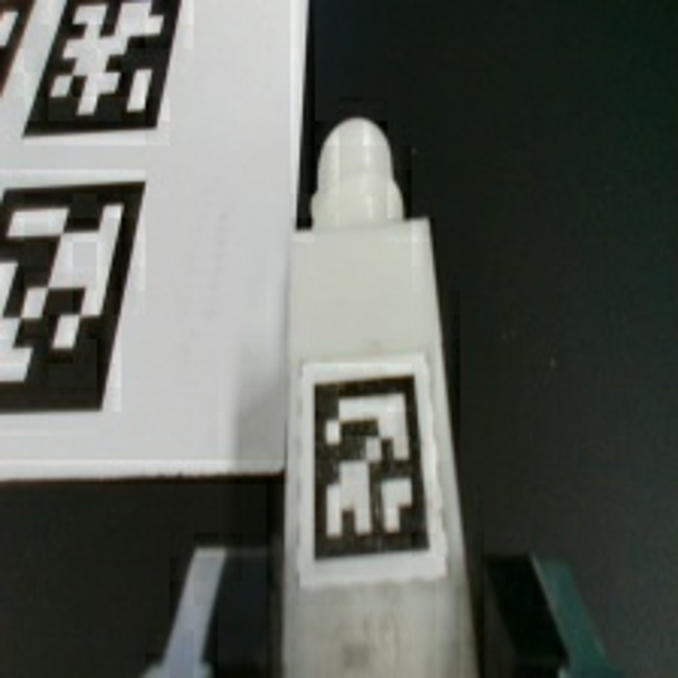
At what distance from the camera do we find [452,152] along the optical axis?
0.15 meters

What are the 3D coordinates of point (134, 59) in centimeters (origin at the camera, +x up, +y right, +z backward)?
(5.7, -7.7, -17.6)

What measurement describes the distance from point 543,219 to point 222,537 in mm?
103

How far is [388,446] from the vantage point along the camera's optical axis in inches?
3.24

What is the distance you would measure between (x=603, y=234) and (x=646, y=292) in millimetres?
14

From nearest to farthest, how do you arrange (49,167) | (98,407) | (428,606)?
(428,606)
(98,407)
(49,167)

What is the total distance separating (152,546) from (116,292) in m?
0.05

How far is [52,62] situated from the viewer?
17.8 cm

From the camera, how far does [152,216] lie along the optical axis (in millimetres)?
149

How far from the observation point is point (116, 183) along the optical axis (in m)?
0.15

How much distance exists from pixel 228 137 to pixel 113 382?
59 millimetres

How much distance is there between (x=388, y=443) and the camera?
0.08 m

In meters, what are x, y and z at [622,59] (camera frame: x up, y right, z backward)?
(0.053, 0.096, -0.165)

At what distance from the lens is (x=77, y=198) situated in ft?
0.50

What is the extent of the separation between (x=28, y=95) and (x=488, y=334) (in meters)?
0.17

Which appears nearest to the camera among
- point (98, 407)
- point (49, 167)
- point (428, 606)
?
point (428, 606)

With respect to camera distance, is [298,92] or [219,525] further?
[298,92]

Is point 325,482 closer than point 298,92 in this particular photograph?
Yes

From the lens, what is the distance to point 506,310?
0.13 meters

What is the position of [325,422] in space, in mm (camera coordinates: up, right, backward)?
(-8, -3, -80)

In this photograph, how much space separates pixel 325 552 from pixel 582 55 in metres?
0.15

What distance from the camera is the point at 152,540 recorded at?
0.11 m
